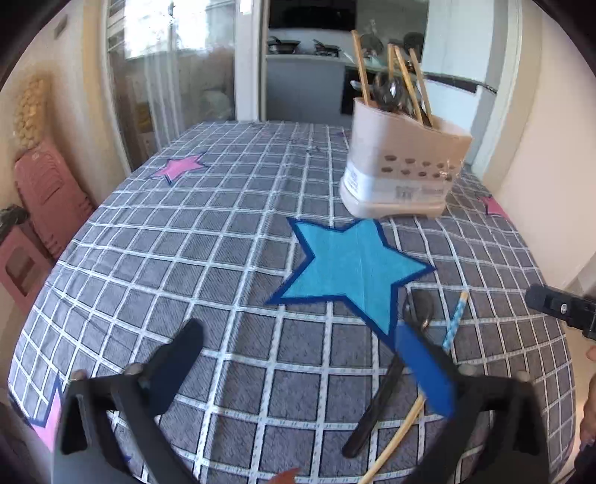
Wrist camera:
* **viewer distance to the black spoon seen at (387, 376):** 0.15 meters
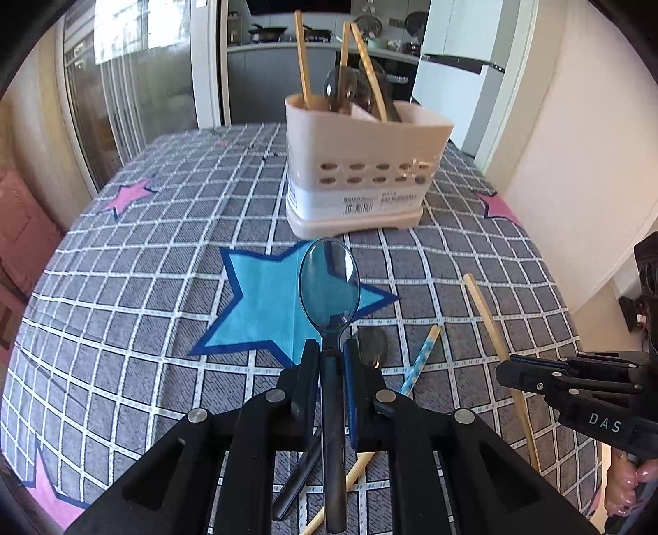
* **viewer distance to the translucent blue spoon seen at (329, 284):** 0.14 meters
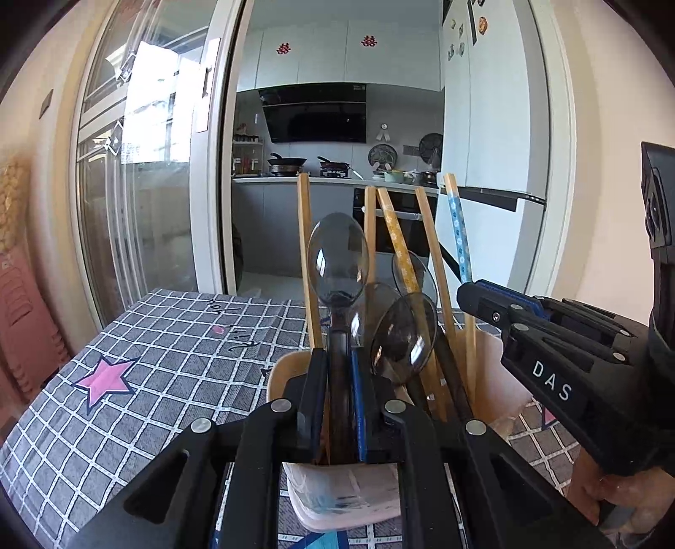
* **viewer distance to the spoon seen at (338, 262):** 0.13 meters
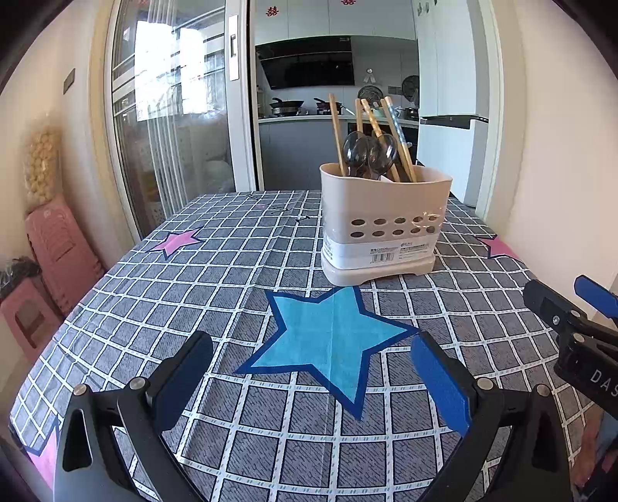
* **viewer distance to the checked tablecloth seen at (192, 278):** 0.31 meters
